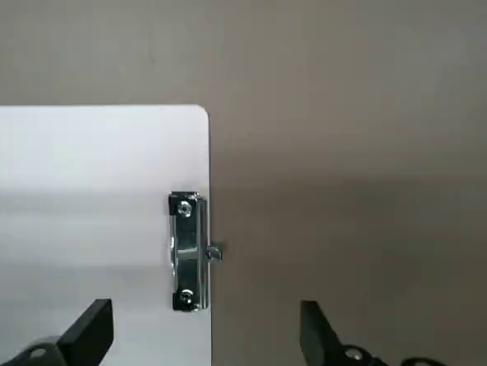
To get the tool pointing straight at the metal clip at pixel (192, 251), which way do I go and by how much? left: 1.9 centimeters; up: 0.0 centimeters
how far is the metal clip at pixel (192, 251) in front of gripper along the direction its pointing approx. 9.4 centimeters
